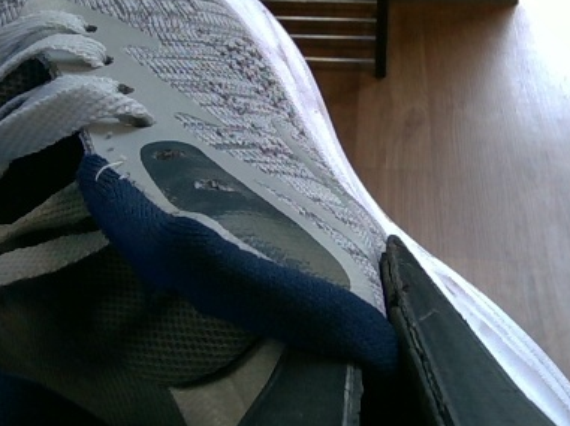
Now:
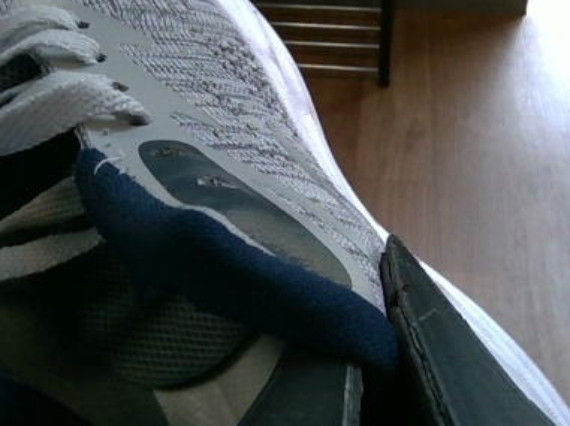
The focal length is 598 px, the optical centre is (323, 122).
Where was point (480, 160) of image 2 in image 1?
[479, 148]
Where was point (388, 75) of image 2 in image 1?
[384, 66]
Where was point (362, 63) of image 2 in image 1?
[359, 54]
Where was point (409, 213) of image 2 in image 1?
[410, 200]
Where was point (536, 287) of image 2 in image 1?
[538, 270]
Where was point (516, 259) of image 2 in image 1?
[518, 243]
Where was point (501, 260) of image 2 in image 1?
[503, 245]
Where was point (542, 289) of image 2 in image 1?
[544, 271]
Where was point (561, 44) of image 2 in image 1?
[554, 32]
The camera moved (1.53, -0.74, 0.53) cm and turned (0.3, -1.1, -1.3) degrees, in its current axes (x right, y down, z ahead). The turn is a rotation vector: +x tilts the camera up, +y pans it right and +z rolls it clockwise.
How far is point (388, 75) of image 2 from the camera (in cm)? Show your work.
Match in image 1: (384, 66)
Lens distortion: small
Without the rotation = (384, 66) rotated by (-0.3, 1.1, 1.3) degrees = (397, 71)
Disparity in x = 397 - 388 = 9 px, too small to triangulate
Depth: about 97.1 cm
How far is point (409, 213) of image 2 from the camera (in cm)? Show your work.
Match in image 1: (410, 200)
Lens distortion: small
Without the rotation = (410, 200) rotated by (-0.3, 1.1, 1.3) degrees = (420, 206)
Disparity in x = 420 - 409 = 11 px
Pixels from centre = 420 - 323 = 97 px
Depth = (focal length * move right - pixels from centre * move ahead) / disparity = (598 * 1.53 - 97 * 0.53) / 11 = (914.94 - 51.41) / 11 = 863.53 / 11 = 78.5 cm
